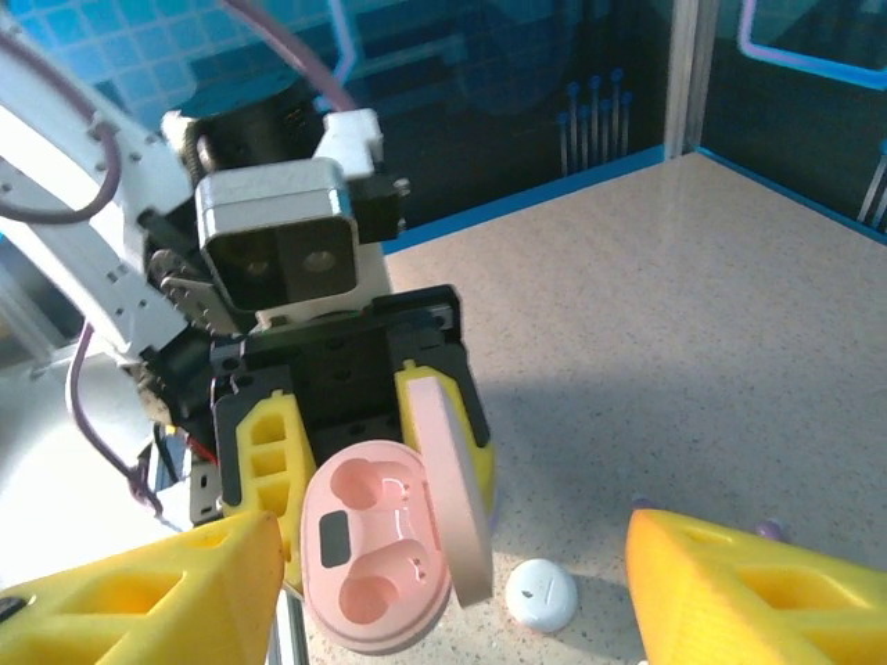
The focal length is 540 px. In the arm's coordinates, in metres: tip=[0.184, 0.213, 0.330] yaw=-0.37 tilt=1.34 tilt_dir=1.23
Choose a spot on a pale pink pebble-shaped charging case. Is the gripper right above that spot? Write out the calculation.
Pale pink pebble-shaped charging case: at (395, 532)
Where the gripper would land: below the image
Offset right in the image ~ -0.023 m
Offset up in the image ~ 0.030 m
Image right, in the arm's axes = (cos(yaw), sin(yaw)) = (cos(-0.37), sin(-0.37)) = (0.932, -0.362)
Image up, in the arm's axes = (-sin(yaw), cos(yaw)) = (0.362, 0.932)
Move = offset right * image right + offset up * image up = -0.023 * (0.932, -0.362) + 0.030 * (0.362, 0.932) = (-0.011, 0.036) m
Goal = tip + move = (0.184, 0.213) + (-0.011, 0.036) = (0.173, 0.249) m
Distance to move = sqrt((-0.011)**2 + 0.036**2) = 0.038 m
Lined up (within 0.02 m)? 0.038 >= 0.02, so no
